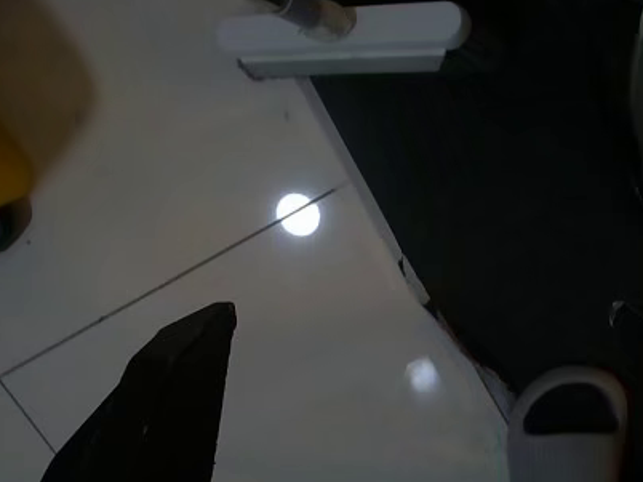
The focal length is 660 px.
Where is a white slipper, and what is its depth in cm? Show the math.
Position in the image: (565, 473)
Opposite edges: (509, 467), (619, 467)
Apparent size = 619 - 509 = 110 px
Physical size: about 10.0 cm
Distance from the camera = focal length * physical size / apparent size = 660 * 10.0 / 110 = 60.0 cm
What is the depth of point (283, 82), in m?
0.61
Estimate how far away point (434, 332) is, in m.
0.63
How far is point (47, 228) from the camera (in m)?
0.72
